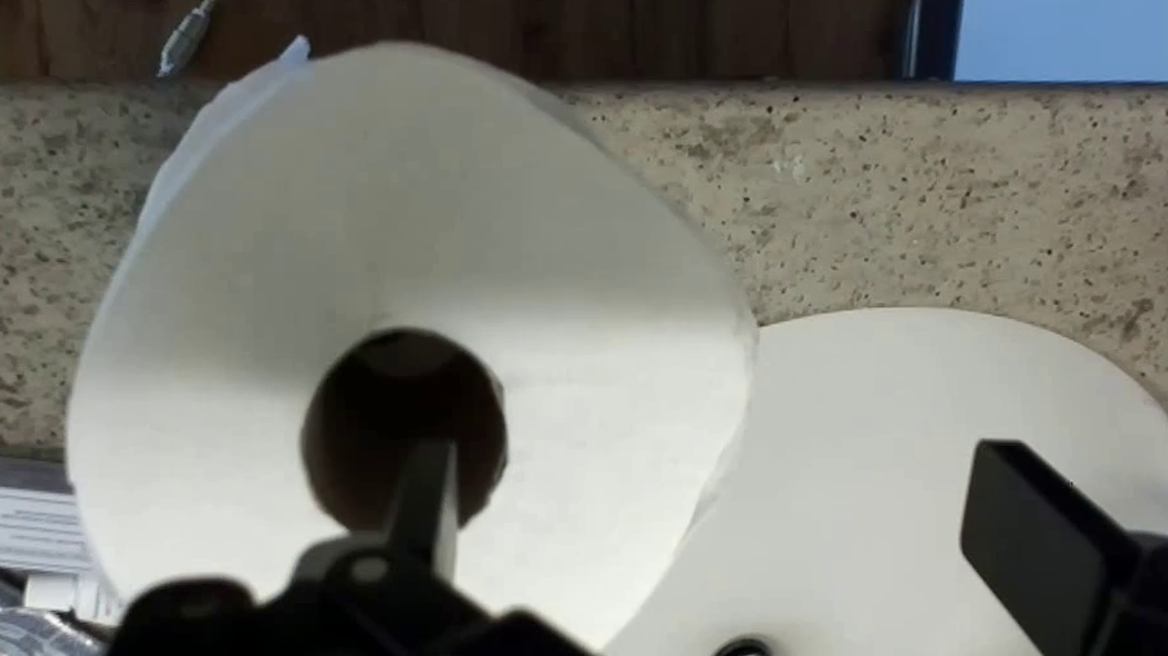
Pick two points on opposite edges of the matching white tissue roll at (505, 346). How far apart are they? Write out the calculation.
Real span ≈ 11.8 cm
Opposite edges: (102, 303), (750, 373)
Span in pixels = √((750 − 102)² + (373 − 303)²) = 652 px
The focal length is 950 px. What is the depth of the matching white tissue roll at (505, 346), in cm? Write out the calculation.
Distance from the camera = focal length × real span / span in pixels = 950 × 11.8 / 652 = 17.2 cm
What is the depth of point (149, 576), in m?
0.181
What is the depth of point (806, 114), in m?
0.406
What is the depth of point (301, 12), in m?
1.162
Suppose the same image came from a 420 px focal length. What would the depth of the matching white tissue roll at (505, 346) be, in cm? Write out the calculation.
Distance from the camera = focal length × real span / span in pixels = 420 × 11.8 / 652 = 7.6 cm
